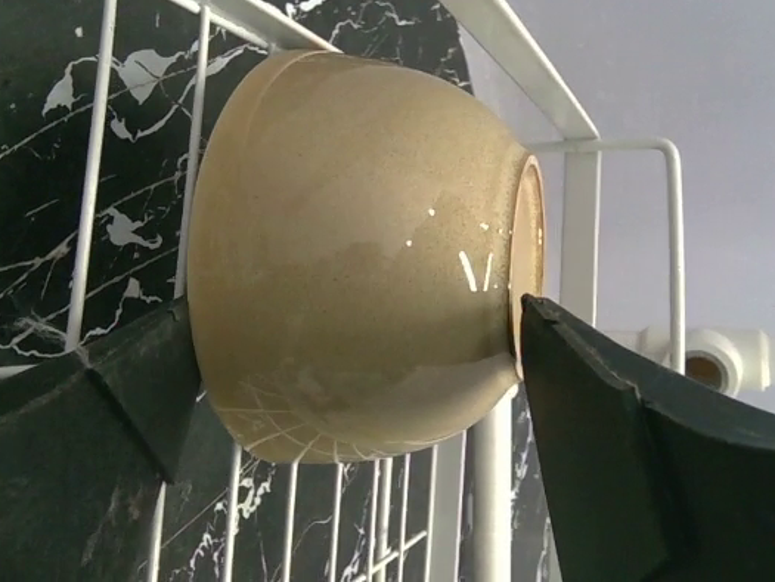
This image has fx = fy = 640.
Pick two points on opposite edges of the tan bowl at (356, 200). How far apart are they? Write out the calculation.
Actual size ≈ 8.8 cm
Edge pixels: (359, 460), (373, 61)
Apparent size = √((373 − 359)² + (460 − 61)²) = 399 px
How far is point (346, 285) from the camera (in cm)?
12.3
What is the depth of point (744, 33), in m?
0.391
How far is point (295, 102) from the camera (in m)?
0.133
